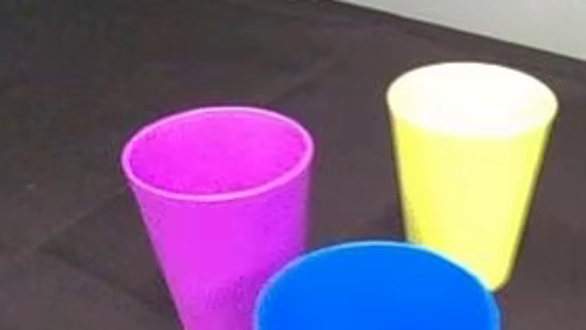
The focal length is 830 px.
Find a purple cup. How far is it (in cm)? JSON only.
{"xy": [217, 221], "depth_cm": 26.5}
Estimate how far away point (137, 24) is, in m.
0.58
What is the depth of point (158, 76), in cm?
51.8
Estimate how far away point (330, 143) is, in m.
0.46
